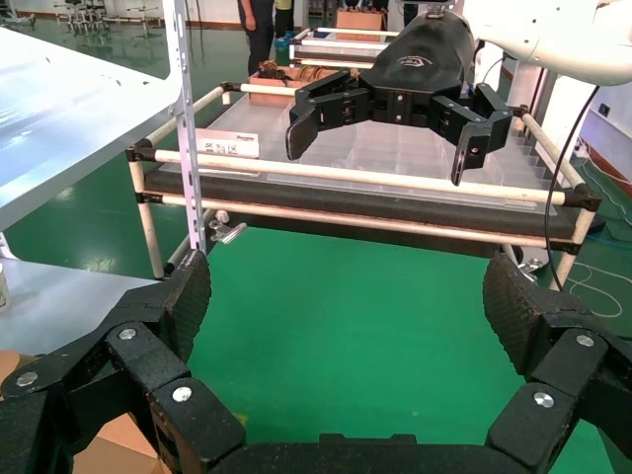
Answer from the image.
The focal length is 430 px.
From where the picture was taken, pixel (343,398) is about 578 mm away.
From where the picture was taken, pixel (505,242) is about 1058 mm away.
The real-world distance between pixel (544,130) and pixel (222,293) is approximately 1217 mm.
When pixel (23,276) and pixel (208,407) are compared by distance to the camera, the closer is pixel (208,407).
As far as I can tell, pixel (383,328) is 690 mm from the camera.
As far as I can tell, pixel (222,293) is 744 mm from the camera.
